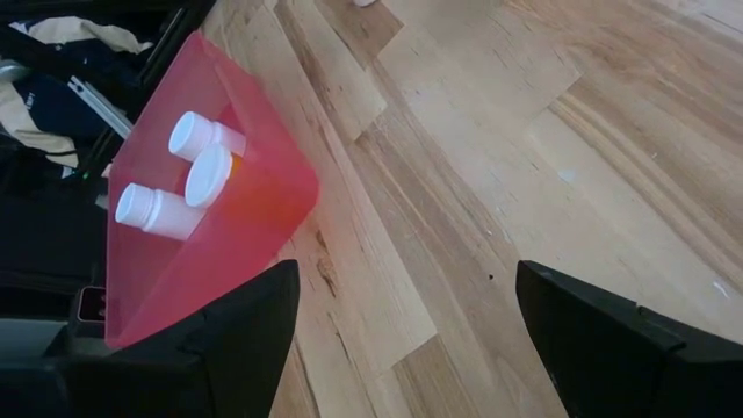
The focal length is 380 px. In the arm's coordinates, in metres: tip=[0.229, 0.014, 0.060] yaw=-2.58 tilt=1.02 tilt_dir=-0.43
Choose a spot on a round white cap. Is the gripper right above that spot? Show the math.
Round white cap: pixel (210, 168)
Spot straight below the gripper: (517, 308)
Gap right in the image ≈ -0.156 m
Gap up in the image ≈ 0.095 m
Image right, in the arm's axes = (cos(yaw), sin(yaw)) = (cos(-2.58), sin(-2.58)) = (-0.846, -0.533)
Image up, in the arm's axes = (-sin(yaw), cos(yaw)) = (0.533, -0.846)
Move = gap right * image right + gap up * image up = -0.156 * (-0.846, -0.533) + 0.095 * (0.533, -0.846) = (0.183, 0.003) m
Goal = tip + move = (0.229, 0.014) + (0.183, 0.003) = (0.412, 0.017) m
Distance to move = sqrt(0.183^2 + 0.003^2) = 0.183 m
Lined up (within 0.02 m)? 0.183 >= 0.02, so no
